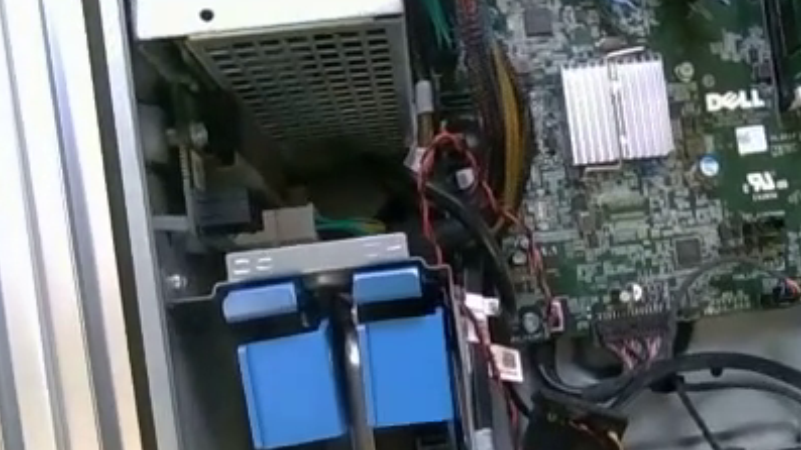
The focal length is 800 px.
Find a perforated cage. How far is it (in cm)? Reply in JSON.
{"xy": [319, 87], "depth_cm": 23.2}
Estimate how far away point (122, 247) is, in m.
0.182
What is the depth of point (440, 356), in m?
0.199
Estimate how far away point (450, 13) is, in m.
0.299
